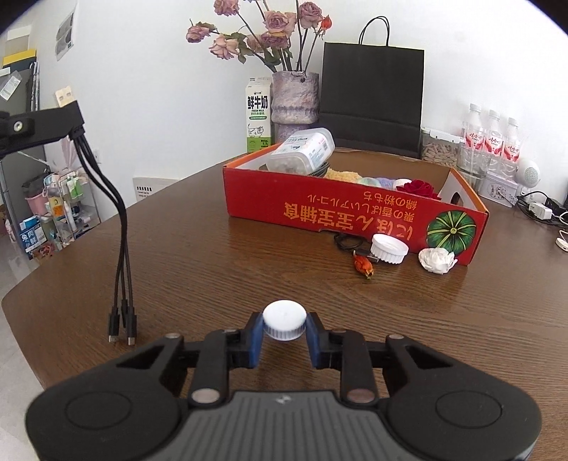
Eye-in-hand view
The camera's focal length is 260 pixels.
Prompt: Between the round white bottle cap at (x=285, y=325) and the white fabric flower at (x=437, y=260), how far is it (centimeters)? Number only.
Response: 20.1

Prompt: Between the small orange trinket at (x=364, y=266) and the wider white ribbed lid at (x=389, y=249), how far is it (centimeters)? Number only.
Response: 3.4

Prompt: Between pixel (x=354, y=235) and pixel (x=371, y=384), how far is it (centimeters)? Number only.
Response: 26.4

